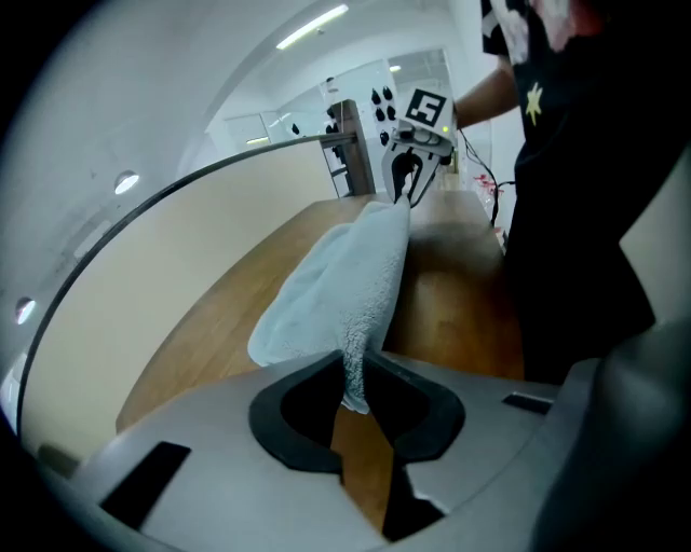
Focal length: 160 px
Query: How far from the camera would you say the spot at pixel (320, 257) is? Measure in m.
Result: 0.264 meters
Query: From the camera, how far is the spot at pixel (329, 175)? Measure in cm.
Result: 71.8 centimeters
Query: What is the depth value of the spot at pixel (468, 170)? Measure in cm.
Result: 143.4 centimeters
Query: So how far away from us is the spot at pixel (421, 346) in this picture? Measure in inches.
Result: 5.6 inches
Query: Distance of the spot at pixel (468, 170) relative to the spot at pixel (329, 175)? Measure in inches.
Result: 69.6 inches
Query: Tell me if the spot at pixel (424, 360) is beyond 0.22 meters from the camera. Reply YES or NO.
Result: NO
